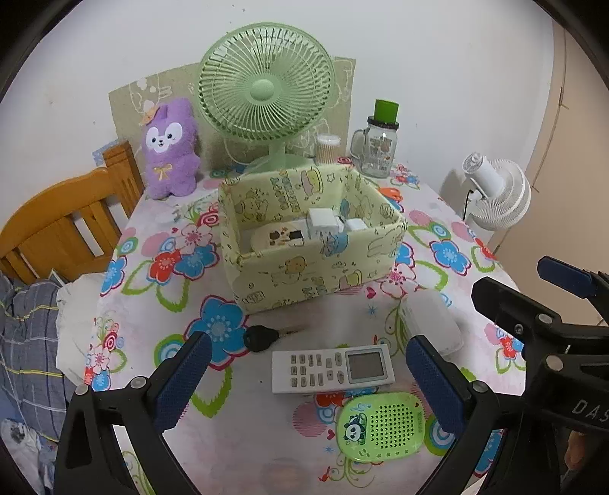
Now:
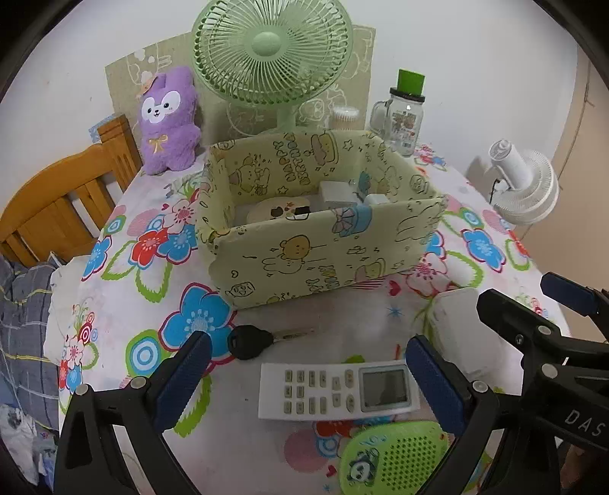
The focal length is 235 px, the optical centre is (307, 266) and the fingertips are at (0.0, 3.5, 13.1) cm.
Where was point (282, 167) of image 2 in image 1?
[278, 199]
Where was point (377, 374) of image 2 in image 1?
[359, 355]
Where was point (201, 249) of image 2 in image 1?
[217, 267]
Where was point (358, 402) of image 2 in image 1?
[346, 376]
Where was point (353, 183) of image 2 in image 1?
[335, 208]
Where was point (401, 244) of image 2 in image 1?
[373, 258]
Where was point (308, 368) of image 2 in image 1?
[308, 353]
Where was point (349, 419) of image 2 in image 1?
[340, 389]
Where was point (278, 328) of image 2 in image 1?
[282, 326]
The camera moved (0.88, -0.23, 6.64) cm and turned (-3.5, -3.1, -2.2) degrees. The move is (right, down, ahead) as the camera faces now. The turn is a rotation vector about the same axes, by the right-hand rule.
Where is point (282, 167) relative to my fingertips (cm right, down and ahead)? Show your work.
Match in image 1: (278, 199)
Lens distortion: too large to triangulate
Depth ≈ 26.2 cm
Right of the camera ≈ -3.0 cm
Down from the camera ≈ -11.8 cm
Offset = (right, down, depth) − fingertips = (-3.0, -11.8, 26.2) − (0.0, 3.5, 13.1) = (-3.0, -15.3, 13.1) cm
Is that point where the fingertips would close? no
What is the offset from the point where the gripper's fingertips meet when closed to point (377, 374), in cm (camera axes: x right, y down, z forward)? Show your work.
Match in image 1: (359, 355)
Lens distortion: too large to triangulate
Depth ≈ 16.0 cm
Right of the camera ≈ 5.3 cm
Down from the camera ≈ 8.2 cm
Offset = (right, down, depth) − fingertips = (5.3, 8.2, 16.0) − (0.0, 3.5, 13.1) = (5.3, 4.7, 2.9) cm
Is that point where the fingertips would close? no
